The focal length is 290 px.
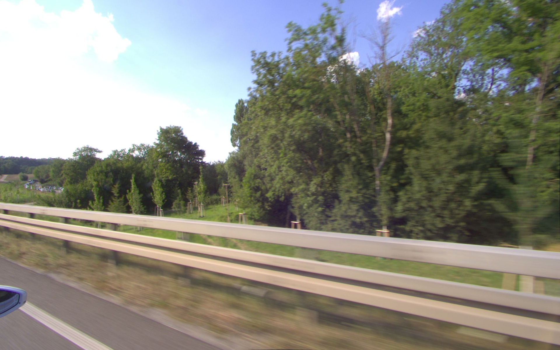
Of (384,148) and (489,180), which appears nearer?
(489,180)

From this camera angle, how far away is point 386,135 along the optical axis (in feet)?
69.9

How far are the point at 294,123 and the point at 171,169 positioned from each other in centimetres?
4781

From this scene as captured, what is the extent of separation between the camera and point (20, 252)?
614cm

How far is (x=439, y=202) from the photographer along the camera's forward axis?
674 inches

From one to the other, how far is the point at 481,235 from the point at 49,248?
22.4 meters

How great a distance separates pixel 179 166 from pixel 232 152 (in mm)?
12884

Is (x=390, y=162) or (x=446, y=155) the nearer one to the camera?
(x=446, y=155)

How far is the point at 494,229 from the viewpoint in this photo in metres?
17.4

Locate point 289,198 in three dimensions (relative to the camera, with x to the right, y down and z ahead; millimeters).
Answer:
(1325, 2593, 42639)

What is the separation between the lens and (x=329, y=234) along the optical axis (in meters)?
29.7

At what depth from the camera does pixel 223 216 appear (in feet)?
113

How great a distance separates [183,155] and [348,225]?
53.9 meters

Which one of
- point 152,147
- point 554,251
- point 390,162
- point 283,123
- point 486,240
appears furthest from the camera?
point 152,147

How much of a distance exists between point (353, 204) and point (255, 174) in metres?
18.6

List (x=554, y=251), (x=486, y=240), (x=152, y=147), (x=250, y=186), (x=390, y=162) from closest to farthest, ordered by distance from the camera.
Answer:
1. (x=554, y=251)
2. (x=486, y=240)
3. (x=390, y=162)
4. (x=250, y=186)
5. (x=152, y=147)

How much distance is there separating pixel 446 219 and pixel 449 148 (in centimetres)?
418

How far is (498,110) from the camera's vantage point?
27.3m

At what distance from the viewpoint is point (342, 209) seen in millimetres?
22498

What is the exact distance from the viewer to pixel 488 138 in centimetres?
2747

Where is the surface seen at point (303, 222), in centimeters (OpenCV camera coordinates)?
(305, 524, 3728)

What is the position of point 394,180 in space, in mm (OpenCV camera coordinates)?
(8097, 7, 20333)

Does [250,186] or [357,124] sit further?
[250,186]
